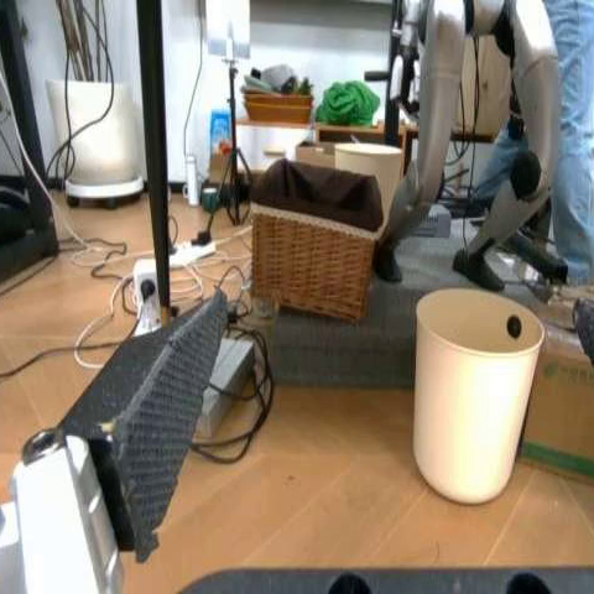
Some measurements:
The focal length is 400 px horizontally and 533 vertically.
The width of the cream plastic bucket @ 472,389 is 19.2 centimetres.
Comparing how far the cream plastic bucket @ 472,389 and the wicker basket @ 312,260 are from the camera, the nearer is the cream plastic bucket.
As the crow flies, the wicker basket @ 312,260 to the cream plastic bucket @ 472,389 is 48.8 centimetres.
